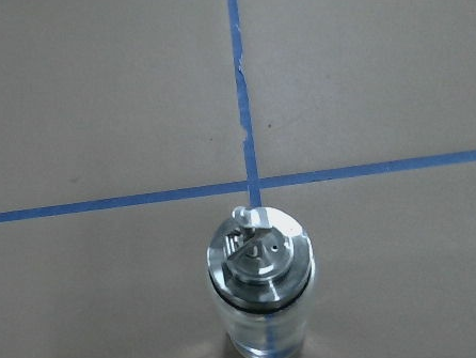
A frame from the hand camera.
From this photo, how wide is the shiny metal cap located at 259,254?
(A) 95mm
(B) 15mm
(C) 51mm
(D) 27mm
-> C
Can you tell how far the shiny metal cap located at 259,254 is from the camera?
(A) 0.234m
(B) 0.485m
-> A
